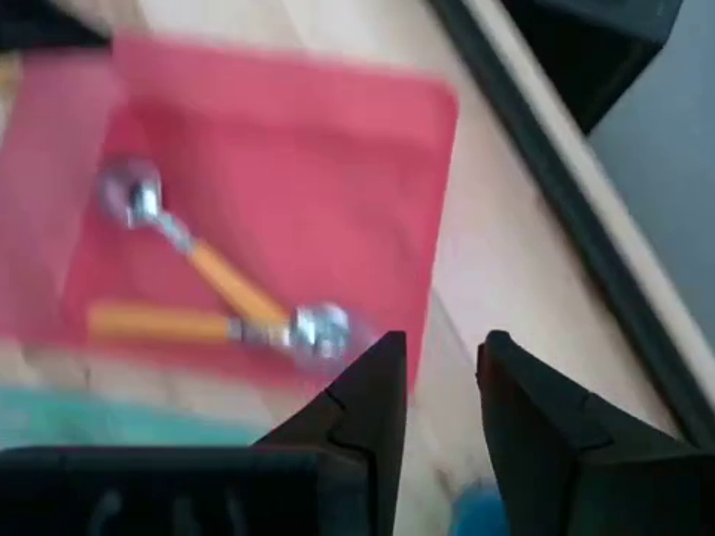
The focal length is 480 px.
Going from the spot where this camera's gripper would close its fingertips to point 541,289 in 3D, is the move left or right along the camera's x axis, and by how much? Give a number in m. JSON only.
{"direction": "right", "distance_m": 0.102}

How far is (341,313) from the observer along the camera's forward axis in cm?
32.0

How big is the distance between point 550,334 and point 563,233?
0.225 ft

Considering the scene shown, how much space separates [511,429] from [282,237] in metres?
0.268

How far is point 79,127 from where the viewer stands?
36.3 cm

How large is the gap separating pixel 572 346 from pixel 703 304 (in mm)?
1007

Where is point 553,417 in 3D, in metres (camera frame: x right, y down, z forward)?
(0.027, 0.021, 0.065)

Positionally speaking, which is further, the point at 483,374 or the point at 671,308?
the point at 671,308

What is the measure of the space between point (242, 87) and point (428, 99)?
0.134m

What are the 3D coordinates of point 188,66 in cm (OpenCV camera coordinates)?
(-12.2, -14.7, 36.2)

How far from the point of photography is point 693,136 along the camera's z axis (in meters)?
1.133

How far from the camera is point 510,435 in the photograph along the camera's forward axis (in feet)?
0.264

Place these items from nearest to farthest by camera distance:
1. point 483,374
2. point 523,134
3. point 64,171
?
point 483,374 → point 523,134 → point 64,171

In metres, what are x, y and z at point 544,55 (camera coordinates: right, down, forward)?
(0.291, -0.330, 0.726)

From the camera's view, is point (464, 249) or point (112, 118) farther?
point (112, 118)

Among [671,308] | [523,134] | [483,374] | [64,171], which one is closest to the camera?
[483,374]

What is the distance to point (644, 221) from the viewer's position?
1105mm

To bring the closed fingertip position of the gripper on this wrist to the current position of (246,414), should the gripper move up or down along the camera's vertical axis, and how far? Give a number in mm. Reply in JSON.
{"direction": "down", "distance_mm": 75}

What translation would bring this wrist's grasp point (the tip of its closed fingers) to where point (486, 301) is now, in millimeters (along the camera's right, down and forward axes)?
(65, 3, 204)

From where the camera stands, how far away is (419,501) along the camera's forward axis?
0.295 metres

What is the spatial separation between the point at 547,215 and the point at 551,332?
0.079 meters

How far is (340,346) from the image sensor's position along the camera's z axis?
1.038 ft

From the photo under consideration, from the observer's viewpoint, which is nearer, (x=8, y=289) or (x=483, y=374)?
(x=483, y=374)

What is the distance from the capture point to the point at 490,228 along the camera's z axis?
319 mm

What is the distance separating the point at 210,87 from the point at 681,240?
114.4 centimetres

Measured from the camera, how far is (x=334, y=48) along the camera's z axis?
35.3 centimetres

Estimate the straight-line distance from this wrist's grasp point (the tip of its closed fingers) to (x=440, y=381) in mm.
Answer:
209
